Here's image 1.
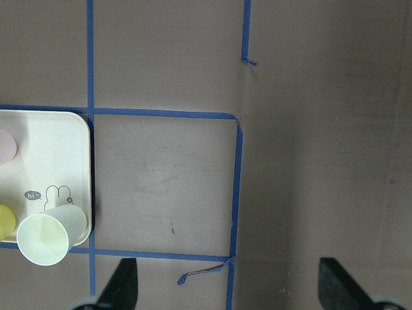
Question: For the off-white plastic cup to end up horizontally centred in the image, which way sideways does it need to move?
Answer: Right.

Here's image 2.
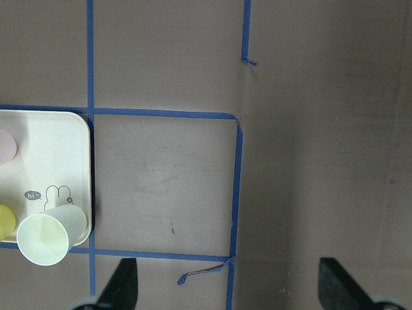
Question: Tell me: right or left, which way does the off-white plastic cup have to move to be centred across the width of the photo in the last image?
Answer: Right.

